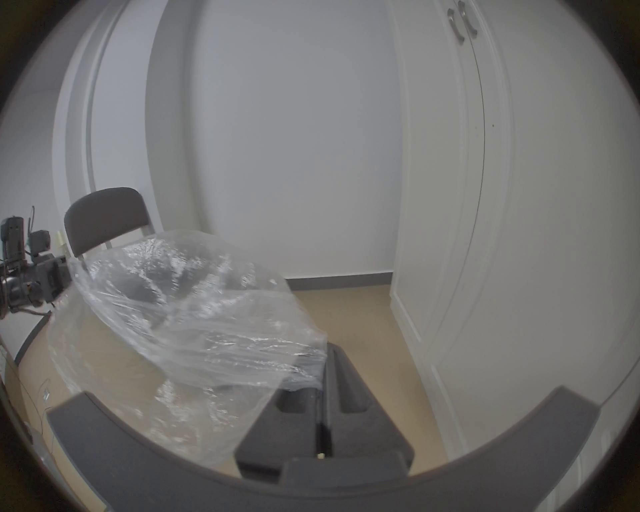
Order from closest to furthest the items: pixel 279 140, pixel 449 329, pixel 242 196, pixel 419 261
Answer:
1. pixel 449 329
2. pixel 419 261
3. pixel 279 140
4. pixel 242 196

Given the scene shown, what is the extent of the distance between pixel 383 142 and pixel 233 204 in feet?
2.740

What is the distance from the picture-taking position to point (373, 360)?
625mm

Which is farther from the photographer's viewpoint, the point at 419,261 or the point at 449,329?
the point at 419,261

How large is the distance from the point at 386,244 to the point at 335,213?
1.141 feet

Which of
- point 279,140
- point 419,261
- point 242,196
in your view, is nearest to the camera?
point 419,261

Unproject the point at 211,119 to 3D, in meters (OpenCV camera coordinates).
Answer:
(-0.555, -0.704, 0.639)

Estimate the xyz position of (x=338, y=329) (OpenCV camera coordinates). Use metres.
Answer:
(0.087, 0.350, 0.794)

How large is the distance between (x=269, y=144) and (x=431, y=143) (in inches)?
27.31

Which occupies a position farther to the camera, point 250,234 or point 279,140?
point 250,234

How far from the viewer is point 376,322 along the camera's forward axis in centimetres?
81.3

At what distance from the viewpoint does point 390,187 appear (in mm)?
813

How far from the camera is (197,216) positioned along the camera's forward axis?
2.813 feet

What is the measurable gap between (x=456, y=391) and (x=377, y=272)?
0.777m

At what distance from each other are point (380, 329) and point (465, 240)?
593 mm

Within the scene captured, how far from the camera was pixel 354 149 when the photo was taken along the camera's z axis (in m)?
0.735

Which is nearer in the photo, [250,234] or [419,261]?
[419,261]

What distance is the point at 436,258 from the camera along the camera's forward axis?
1.454 feet

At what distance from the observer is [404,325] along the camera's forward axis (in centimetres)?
68.8

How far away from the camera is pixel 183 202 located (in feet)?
2.408

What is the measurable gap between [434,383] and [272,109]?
1.267 meters

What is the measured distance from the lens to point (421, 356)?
0.508 meters

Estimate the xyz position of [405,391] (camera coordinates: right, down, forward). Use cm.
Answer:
(31.1, 48.7, 48.6)
